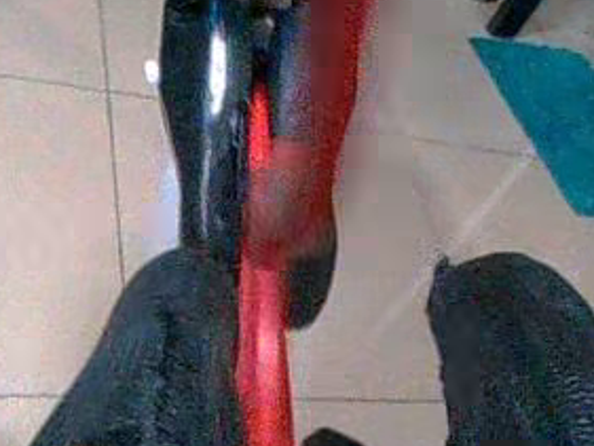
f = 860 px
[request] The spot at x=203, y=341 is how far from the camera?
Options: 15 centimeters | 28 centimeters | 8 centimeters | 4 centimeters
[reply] 8 centimeters
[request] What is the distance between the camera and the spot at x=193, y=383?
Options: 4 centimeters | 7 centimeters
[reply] 7 centimeters
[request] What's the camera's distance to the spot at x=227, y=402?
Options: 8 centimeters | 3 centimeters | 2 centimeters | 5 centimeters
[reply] 8 centimeters
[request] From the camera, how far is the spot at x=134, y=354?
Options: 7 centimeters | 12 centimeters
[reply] 7 centimeters
